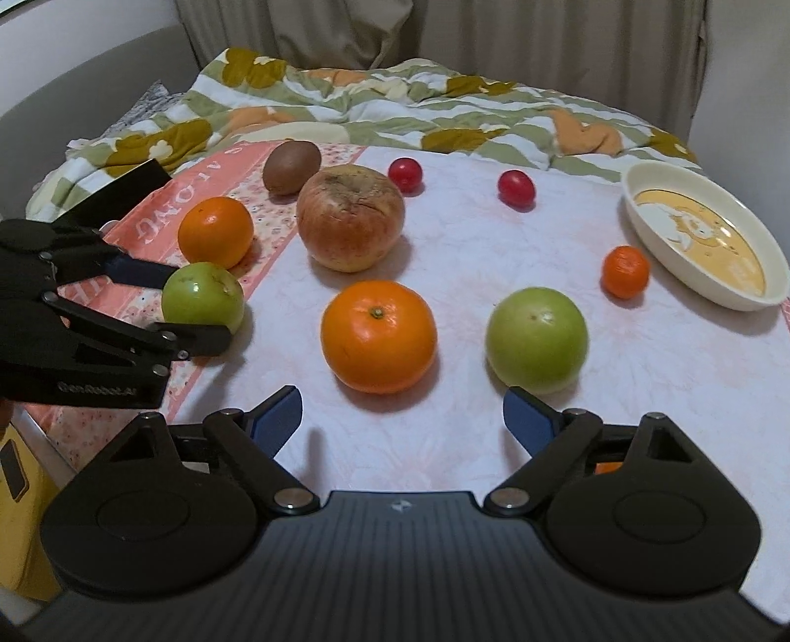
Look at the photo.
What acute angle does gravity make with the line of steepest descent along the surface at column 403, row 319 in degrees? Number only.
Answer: 69
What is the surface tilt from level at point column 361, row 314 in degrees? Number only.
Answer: 16
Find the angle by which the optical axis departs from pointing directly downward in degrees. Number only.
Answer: 38
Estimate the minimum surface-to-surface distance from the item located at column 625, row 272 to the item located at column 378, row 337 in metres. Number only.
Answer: 0.131
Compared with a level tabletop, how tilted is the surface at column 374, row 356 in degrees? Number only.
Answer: 46
